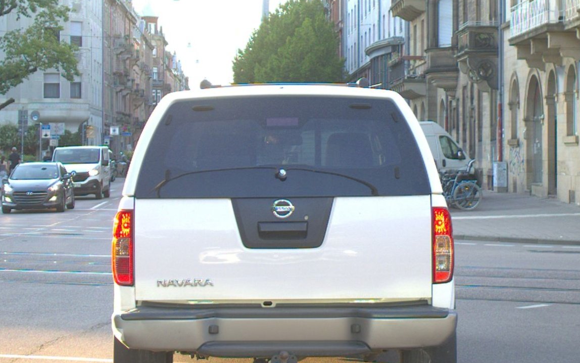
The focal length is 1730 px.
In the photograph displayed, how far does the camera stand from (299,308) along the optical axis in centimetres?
835

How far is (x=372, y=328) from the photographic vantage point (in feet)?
27.6

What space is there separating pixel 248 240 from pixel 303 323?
49cm

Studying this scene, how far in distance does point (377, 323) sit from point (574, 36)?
118 feet

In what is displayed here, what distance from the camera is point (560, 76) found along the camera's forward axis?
1910 inches

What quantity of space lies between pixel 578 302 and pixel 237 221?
919cm

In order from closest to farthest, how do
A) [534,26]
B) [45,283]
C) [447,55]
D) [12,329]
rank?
[12,329] → [45,283] → [534,26] → [447,55]

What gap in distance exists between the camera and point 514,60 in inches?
2245

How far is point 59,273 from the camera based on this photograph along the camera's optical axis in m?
21.1

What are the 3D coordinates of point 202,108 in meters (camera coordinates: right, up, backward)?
(-0.43, 0.36, -8.64)

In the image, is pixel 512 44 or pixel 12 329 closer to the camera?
pixel 12 329

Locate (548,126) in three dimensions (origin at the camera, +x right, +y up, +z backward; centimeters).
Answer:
(771, 164, -5172)

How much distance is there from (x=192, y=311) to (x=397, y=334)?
3.27ft

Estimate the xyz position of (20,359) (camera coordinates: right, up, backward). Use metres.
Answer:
(-1.91, -1.25, -12.26)

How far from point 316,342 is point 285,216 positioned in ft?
2.04

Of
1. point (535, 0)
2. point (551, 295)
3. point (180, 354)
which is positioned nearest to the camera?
point (180, 354)

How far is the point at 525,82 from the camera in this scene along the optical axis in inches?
2159

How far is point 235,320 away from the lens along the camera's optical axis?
8.38 metres

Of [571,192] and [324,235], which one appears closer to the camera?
[324,235]

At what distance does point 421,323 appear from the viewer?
8.44 meters

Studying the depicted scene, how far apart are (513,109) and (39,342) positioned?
154 feet

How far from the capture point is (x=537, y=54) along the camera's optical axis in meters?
48.5

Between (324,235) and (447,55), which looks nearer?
(324,235)
